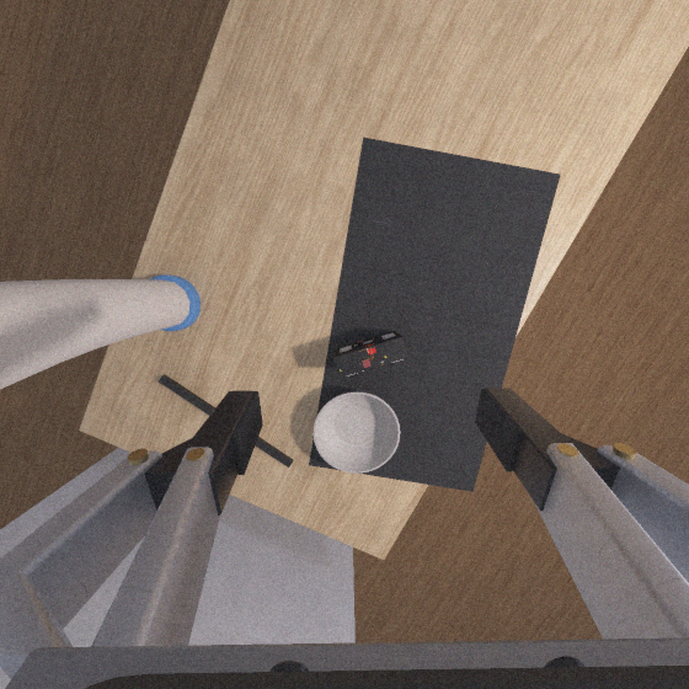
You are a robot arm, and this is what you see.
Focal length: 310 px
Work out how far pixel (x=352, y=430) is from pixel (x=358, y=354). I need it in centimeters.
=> 16 cm
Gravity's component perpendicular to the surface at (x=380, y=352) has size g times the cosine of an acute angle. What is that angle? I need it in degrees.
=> 0 deg
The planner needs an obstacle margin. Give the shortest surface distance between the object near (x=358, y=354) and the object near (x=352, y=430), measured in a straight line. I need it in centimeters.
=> 3 cm
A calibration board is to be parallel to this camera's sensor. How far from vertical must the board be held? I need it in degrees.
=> 80 deg
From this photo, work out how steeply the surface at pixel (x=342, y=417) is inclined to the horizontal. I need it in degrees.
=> 2 deg
